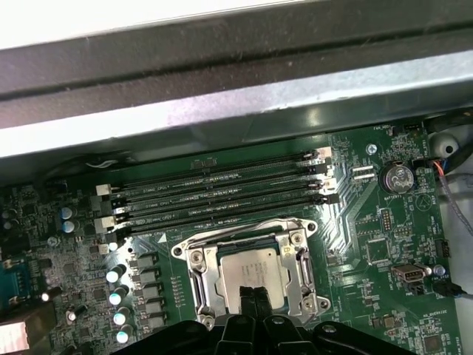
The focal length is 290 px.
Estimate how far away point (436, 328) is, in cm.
21.0
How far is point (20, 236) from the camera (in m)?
0.192
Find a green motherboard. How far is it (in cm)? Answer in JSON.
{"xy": [362, 183], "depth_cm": 20.7}
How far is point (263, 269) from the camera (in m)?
0.196
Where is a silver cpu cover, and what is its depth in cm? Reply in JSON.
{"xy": [278, 265], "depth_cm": 19.7}
